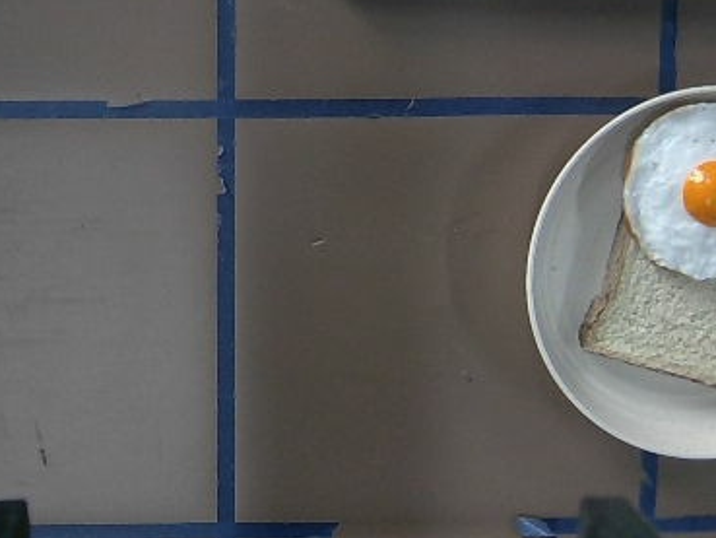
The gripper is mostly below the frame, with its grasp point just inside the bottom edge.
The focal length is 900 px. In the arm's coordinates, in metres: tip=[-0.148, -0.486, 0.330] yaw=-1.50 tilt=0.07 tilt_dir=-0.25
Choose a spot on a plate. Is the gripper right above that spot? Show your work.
Plate: at (563, 294)
Spot straight below the gripper: (241, 274)
Offset right in the image: about 0.174 m
Offset up in the image: about -0.014 m
Image right, in the arm's axes = (cos(yaw), sin(yaw)) = (cos(-1.50), sin(-1.50)) = (0.071, -0.997)
Image up, in the arm's axes = (-sin(yaw), cos(yaw)) = (0.997, 0.071)
Move = offset right * image right + offset up * image up = 0.174 * (0.071, -0.997) + (-0.014) * (0.997, 0.071) = (-0.002, -0.174) m
Goal = tip + move = (-0.148, -0.486) + (-0.002, -0.174) = (-0.150, -0.660) m
Length of the move = sqrt((-0.002)^2 + (-0.174)^2) = 0.174 m
Lined up (within 0.02 m)? 0.174 >= 0.02, so no
